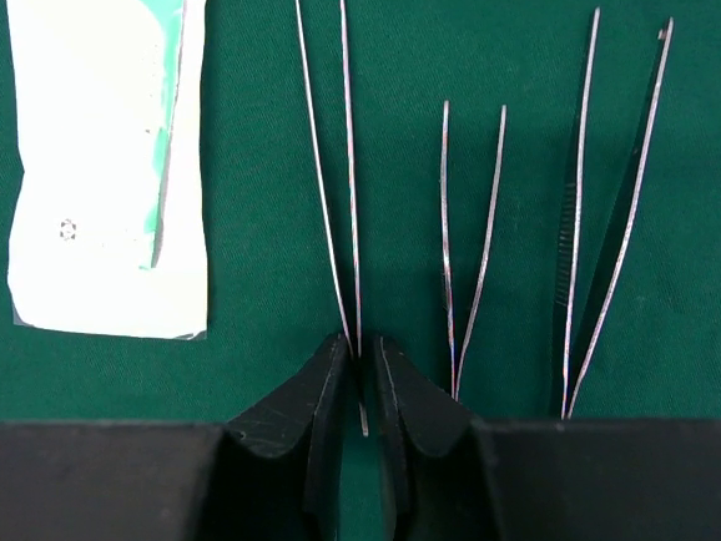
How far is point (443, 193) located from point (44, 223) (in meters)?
0.118

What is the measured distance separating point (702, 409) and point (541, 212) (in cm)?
8.1

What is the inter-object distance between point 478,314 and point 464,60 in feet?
0.240

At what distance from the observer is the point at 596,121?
5.50 inches

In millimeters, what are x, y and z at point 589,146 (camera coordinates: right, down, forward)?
(66, -36, 140)

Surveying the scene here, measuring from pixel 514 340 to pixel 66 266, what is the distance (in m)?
0.137

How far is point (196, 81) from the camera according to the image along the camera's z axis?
0.457 ft

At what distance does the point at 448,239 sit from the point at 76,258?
0.111 m

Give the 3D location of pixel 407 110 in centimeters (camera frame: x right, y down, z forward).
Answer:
(1.3, -4.6, 14.0)

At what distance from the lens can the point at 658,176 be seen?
5.56 inches

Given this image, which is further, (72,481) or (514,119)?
(514,119)

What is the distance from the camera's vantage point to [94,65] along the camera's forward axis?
139 mm

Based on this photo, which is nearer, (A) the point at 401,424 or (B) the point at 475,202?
(A) the point at 401,424

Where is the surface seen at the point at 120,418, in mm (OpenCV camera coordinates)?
(-76, 47, 154)

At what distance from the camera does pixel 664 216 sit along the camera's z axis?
143 millimetres

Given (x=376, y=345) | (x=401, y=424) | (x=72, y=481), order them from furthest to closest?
(x=376, y=345), (x=401, y=424), (x=72, y=481)

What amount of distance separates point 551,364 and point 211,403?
10.6cm

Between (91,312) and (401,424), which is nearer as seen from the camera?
(401,424)

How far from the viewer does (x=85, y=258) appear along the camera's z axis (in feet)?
0.480

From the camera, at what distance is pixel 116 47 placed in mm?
139

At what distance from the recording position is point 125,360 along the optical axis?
151mm

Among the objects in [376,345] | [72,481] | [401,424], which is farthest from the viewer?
[376,345]

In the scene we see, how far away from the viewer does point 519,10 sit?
0.136 metres
